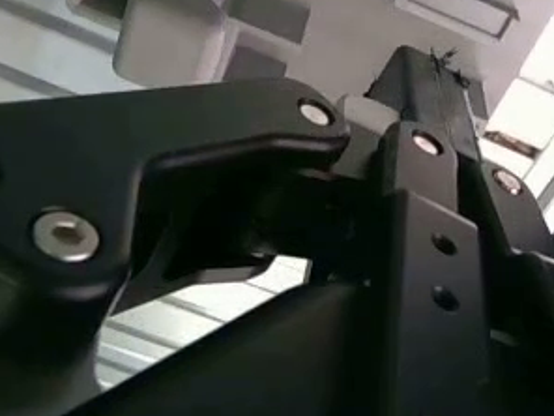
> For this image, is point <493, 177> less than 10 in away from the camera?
yes
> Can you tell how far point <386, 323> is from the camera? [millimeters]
roughly 78 mm
